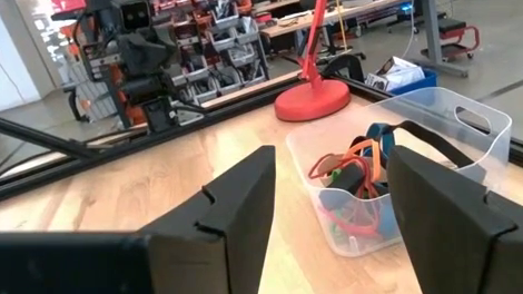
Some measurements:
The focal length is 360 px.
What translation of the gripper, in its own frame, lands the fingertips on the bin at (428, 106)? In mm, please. 159 mm to the right, 115 mm down, 328 mm forward.
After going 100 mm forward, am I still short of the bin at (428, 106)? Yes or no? Yes.
